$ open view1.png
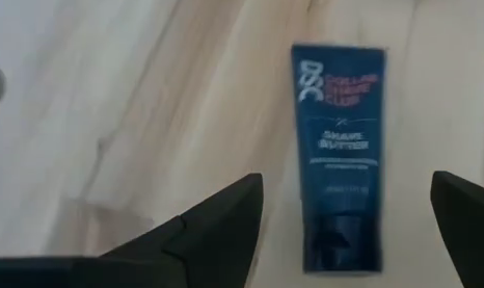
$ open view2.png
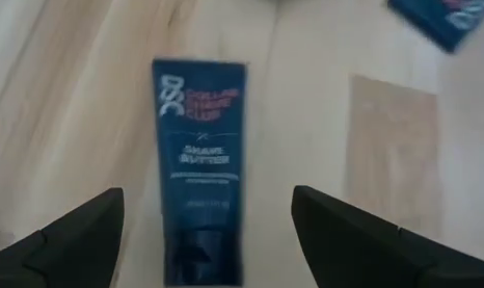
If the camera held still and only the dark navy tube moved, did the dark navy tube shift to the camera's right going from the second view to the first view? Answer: yes
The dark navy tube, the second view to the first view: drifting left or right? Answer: right
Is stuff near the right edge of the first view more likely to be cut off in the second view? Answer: no
